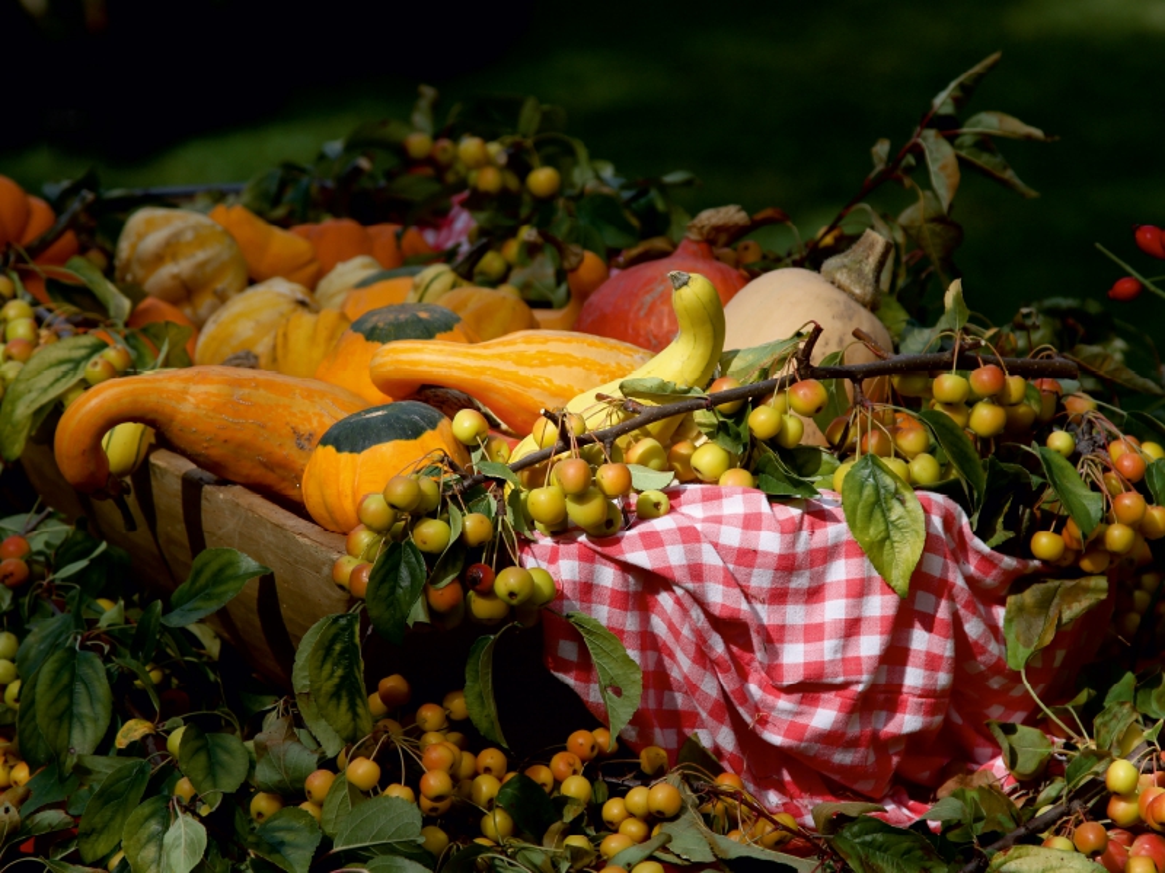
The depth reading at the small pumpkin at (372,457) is 995 millimeters.
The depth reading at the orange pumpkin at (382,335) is 1153 millimeters.
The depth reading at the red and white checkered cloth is 956 millimeters.
